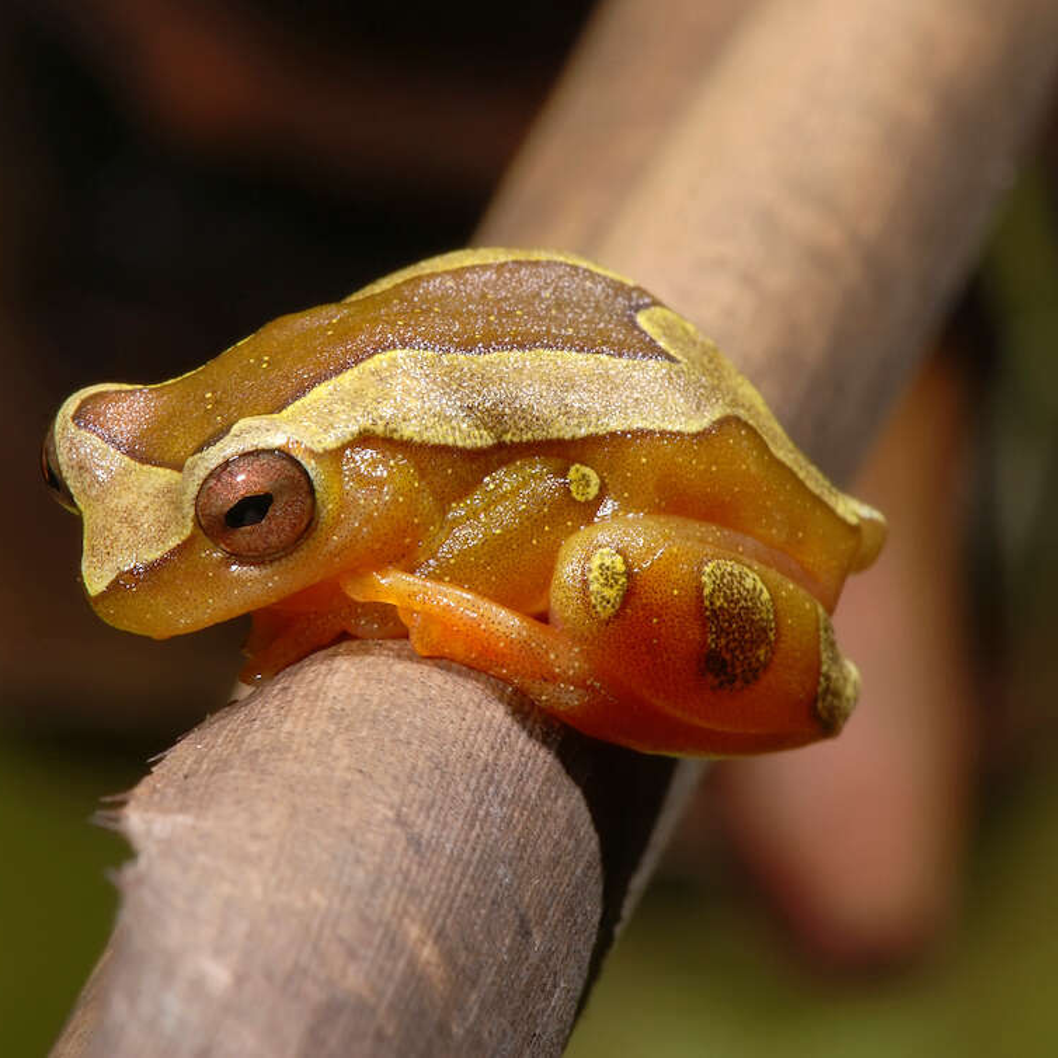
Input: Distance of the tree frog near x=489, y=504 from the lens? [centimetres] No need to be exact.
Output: Estimated at 7cm.
